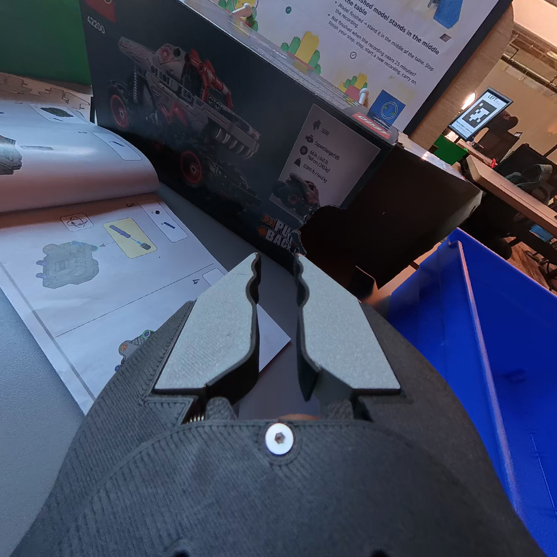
Prompt: Please determine whether the spot at pixel 513,74 is closer to the camera than the spot at pixel 291,252. Write 1 for yes and 0 for no.
Response: 0

Prompt: please estimate depth for the spot at pixel 32,39
No need to be exact. Tell me briefly.
Response: I'd estimate 25cm.

Prompt: Estimate depth: the spot at pixel 516,155. No need to be exact. Tell me briefly.
Response: I'd say 183cm.

Prompt: What's the as-the-crow-flies distance from the spot at pixel 17,354 to the spot at pixel 291,252? No need to be exact. Tell me briefly.
Response: Just about 20cm.

Prompt: what depth is the spot at pixel 540,168 at
No need to be exact. Tell me briefly.
Response: It's about 160cm away.

Prompt: how far is the spot at pixel 51,327 from the spot at pixel 516,155 in real life
No need to be exact. Tell me briefly.
Response: Estimated: 280cm.

